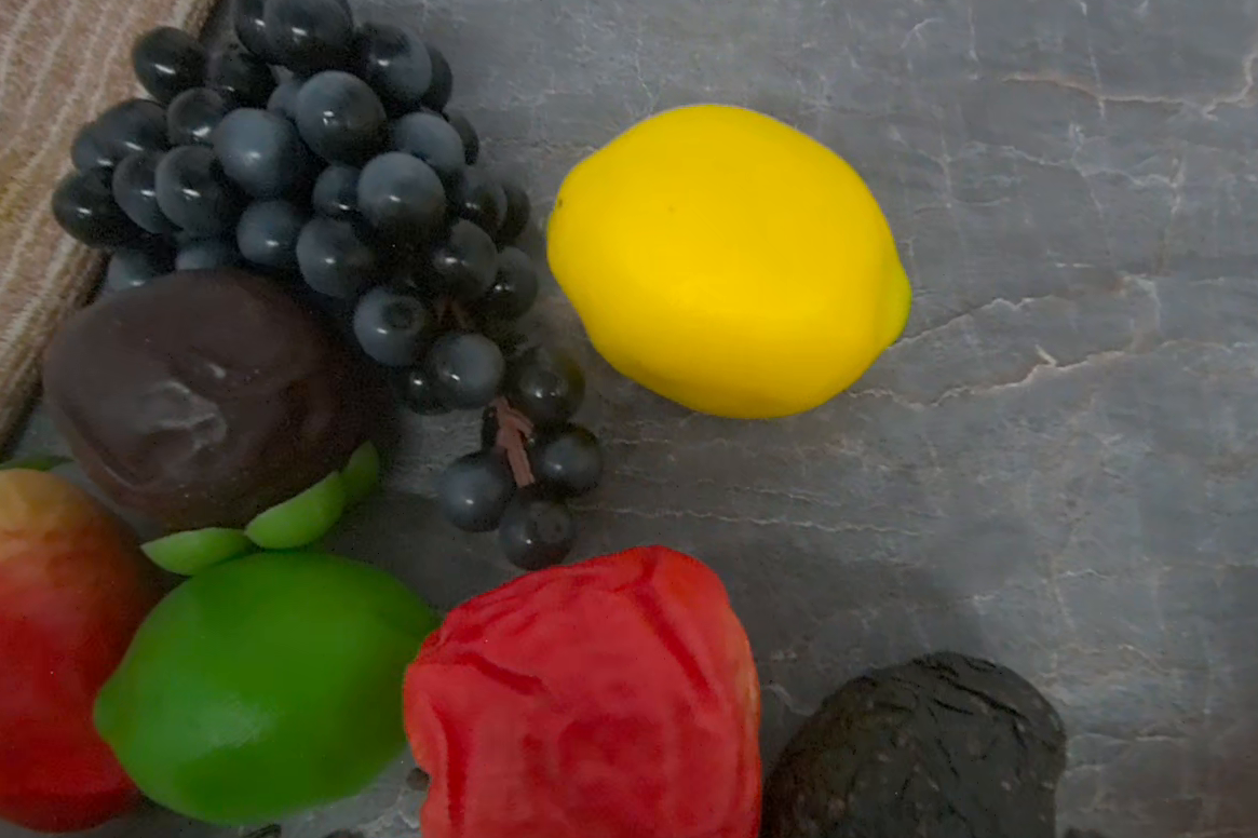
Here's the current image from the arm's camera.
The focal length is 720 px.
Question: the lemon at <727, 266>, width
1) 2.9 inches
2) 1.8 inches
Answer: 1

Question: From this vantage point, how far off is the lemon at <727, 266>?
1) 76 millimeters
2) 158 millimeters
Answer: 2

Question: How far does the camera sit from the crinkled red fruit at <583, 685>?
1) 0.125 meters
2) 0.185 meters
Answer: 1

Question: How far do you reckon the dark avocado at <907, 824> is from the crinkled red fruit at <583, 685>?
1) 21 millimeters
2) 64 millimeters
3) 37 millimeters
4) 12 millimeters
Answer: 2

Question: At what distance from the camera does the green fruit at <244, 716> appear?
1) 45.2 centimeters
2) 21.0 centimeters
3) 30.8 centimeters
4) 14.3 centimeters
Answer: 4

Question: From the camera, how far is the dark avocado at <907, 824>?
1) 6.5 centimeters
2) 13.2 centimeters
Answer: 2

